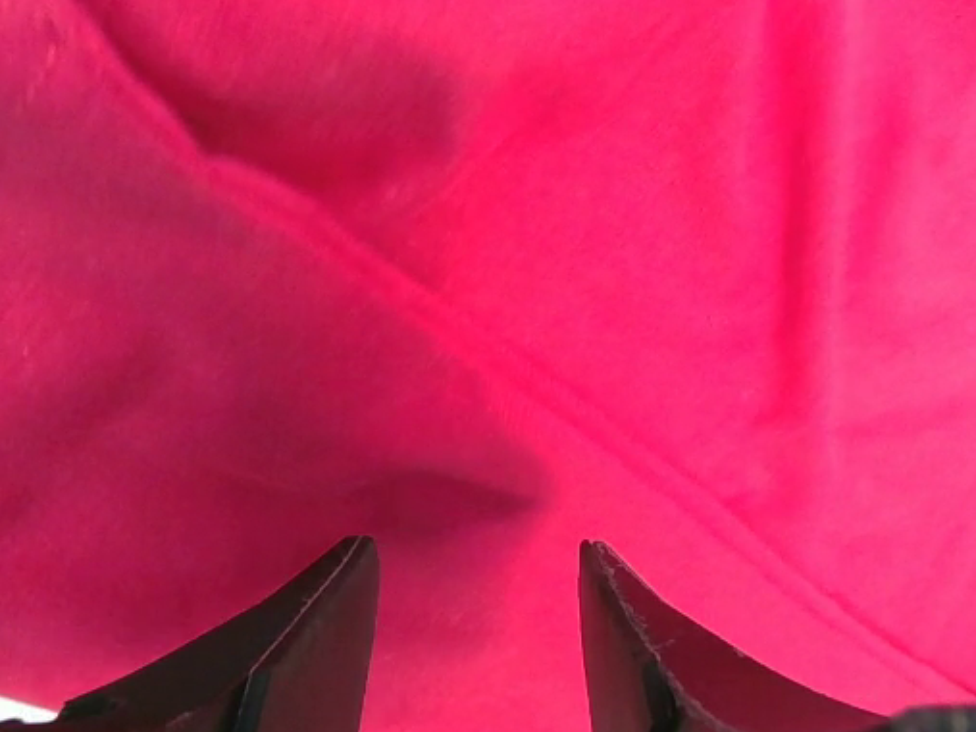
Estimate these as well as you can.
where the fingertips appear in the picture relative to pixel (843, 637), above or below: above
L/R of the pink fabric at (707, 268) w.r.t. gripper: right
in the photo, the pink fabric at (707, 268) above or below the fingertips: above
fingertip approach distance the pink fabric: 5.2 cm
